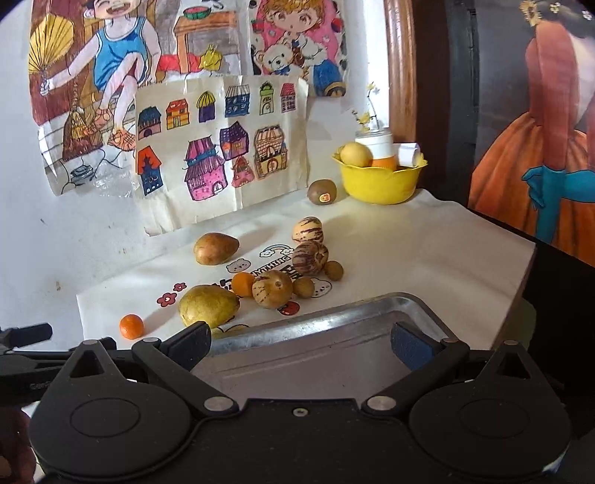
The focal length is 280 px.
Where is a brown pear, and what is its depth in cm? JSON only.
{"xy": [215, 248], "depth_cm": 41.4}
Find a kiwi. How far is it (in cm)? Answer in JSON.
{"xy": [321, 191], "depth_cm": 58.5}
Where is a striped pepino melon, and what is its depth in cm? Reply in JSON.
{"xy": [273, 288], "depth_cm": 33.3}
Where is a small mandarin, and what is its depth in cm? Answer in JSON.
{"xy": [131, 325], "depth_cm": 29.9}
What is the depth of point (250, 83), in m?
0.436
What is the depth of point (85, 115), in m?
0.286
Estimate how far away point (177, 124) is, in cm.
38.9
